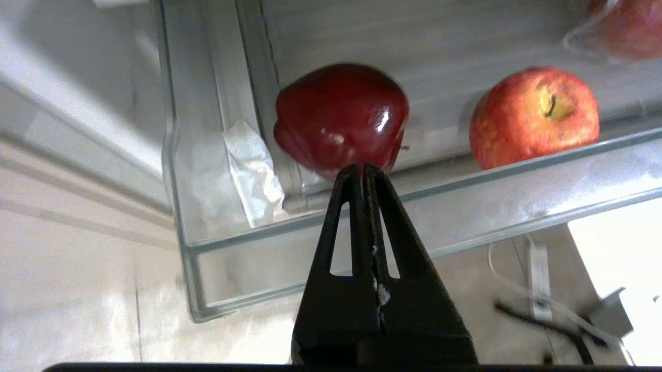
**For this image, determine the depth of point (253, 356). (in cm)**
99.9

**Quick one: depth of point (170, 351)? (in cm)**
98.9

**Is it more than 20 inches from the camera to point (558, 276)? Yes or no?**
Yes.

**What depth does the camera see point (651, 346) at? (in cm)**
100.4

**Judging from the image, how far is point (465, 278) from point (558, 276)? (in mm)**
304

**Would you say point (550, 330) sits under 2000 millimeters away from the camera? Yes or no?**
Yes.

